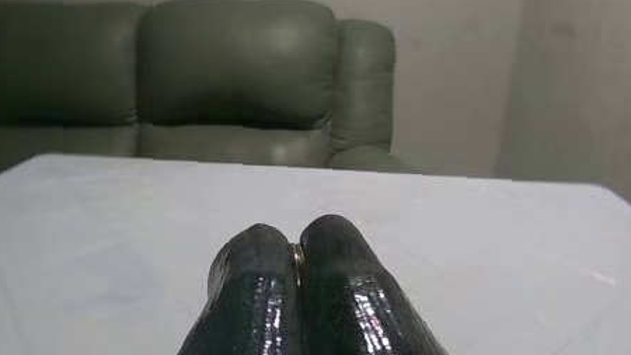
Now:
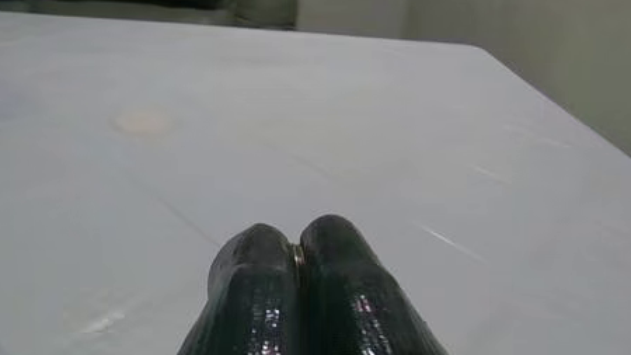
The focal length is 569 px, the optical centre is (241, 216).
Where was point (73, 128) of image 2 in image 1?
[196, 322]
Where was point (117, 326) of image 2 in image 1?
out of view
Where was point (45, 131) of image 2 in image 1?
[169, 327]
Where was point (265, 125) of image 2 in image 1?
hidden
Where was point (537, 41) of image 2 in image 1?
out of view
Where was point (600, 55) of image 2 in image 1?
out of view
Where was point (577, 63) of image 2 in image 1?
out of view
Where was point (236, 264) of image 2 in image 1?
on the gripper
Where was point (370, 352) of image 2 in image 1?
on the gripper
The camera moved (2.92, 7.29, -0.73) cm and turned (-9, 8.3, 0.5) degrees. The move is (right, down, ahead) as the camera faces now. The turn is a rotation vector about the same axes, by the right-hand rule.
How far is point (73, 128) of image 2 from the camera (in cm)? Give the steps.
Same point in image 1: (196, 322)
Lens distortion: small
Corrected for the turn = (196, 322) rotated by (9, -8.3, -0.5) degrees = (113, 233)
Disparity in y = 233 - 128 = 105 px
Pixels from centre = 233 - 216 = 17 px
Depth = (focal length * move down - pixels from centre * move ahead) / disparity = (569 * 7.29 - 17 * (-0.73)) / 105 = (4148.01 - (-12.41)) / 105 = 4160.42 / 105 = 39.6 cm
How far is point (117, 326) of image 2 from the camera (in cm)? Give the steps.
Same point in image 1: out of view, so can't triangulate
Depth: about 21.3 cm
